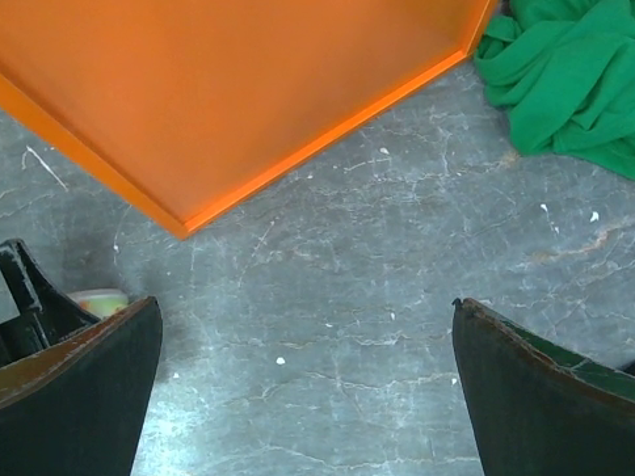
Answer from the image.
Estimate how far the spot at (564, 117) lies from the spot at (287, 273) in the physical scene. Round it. 28 cm
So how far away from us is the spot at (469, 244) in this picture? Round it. 48 cm
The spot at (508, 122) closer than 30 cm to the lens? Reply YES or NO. NO
